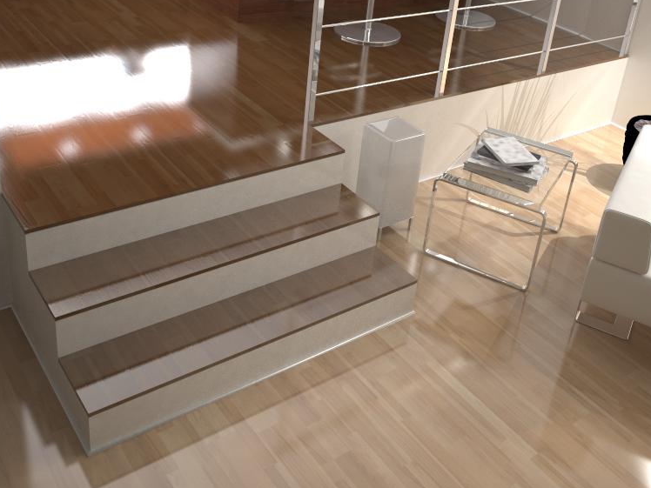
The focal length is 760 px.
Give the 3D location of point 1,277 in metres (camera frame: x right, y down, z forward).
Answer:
(-1.10, 0.10, 2.70)

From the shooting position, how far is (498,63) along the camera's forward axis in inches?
157

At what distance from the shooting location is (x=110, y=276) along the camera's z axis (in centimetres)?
247

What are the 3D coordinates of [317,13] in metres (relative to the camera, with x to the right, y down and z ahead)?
(-0.04, -0.90, 2.89)

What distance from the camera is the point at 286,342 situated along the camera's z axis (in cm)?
257

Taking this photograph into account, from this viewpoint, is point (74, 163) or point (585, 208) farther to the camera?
point (585, 208)

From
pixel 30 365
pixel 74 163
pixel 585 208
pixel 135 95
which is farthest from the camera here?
pixel 585 208

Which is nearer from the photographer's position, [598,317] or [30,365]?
[30,365]

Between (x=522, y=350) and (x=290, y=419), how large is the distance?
89cm

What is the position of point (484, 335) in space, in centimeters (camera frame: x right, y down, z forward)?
(58, 33, 285)

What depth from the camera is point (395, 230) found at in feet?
11.1

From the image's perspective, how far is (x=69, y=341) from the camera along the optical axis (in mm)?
2372

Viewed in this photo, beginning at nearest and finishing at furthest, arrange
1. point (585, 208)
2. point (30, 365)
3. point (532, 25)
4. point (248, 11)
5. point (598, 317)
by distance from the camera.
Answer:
1. point (30, 365)
2. point (598, 317)
3. point (585, 208)
4. point (248, 11)
5. point (532, 25)

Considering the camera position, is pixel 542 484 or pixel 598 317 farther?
pixel 598 317

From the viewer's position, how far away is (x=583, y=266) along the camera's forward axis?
3264 millimetres

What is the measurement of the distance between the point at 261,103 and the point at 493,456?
1.72m

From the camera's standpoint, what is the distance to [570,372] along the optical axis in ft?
8.92

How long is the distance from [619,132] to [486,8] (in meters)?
1.22

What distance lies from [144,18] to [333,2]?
1132 mm

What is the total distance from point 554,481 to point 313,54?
1741mm

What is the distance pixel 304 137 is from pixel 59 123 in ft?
3.10

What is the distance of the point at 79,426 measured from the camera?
2344mm

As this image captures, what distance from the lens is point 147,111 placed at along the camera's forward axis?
123 inches
